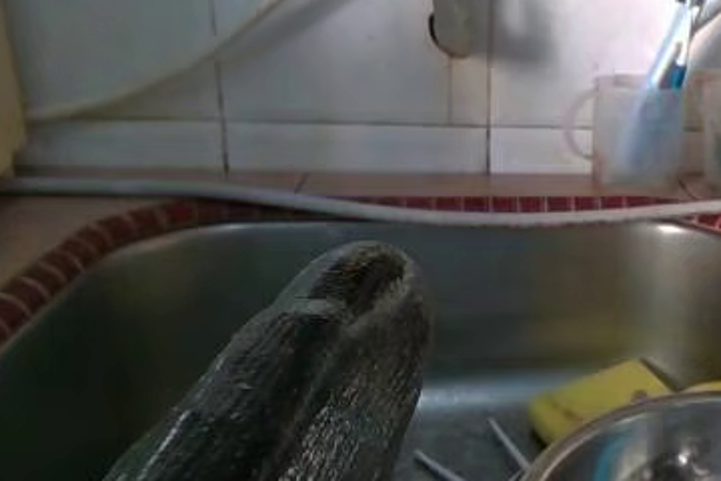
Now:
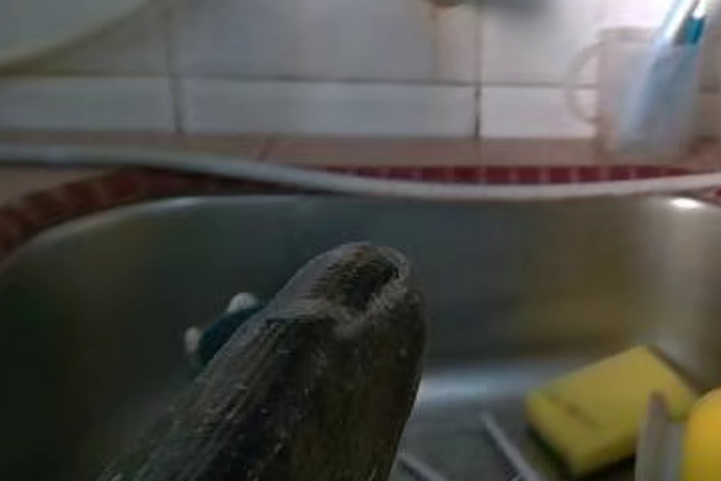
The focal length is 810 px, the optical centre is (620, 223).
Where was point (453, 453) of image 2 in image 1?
[463, 454]
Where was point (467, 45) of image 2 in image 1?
[479, 91]
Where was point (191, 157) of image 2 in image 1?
[238, 189]
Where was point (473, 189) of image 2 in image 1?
[482, 216]
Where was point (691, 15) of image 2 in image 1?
[674, 62]
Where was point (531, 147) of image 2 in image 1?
[535, 181]
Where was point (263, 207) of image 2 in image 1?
[299, 232]
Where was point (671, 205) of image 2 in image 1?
[658, 230]
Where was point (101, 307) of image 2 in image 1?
[159, 317]
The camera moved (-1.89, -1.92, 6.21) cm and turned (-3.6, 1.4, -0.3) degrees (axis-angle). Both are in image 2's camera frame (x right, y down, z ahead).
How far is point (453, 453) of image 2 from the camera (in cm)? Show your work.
Match in image 1: (463, 454)
Lens distortion: small
With the camera's turn undone = (463, 454) rotated by (3.6, -1.4, 0.3) degrees = (444, 400)
Disparity in y = 400 − 453 = -53 px
Pixels from centre = 400 − 223 = 177 px
Depth = (focal length × move down − pixels from centre × move ahead) ÷ disparity = (810 × (-1.92) − 177 × 6.21) ÷ (-53) = (-1555.2 − 1099.17) ÷ (-53) = -2654.37 ÷ (-53) = 50.1 cm
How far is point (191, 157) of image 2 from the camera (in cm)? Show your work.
Match in image 1: (238, 189)
Lens distortion: small
With the camera's turn undone = (238, 189) rotated by (3.6, -1.4, 0.3) degrees = (212, 135)
Disparity in y = 135 − 157 = -22 px
Pixels from centre = 135 − 223 = -88 px
Depth = (focal length × move down − pixels from centre × move ahead) ÷ disparity = (810 × (-1.92) − (-88) × 6.21) ÷ (-22) = (-1555.2 − (-546.48)) ÷ (-22) = -1008.72 ÷ (-22) = 45.9 cm
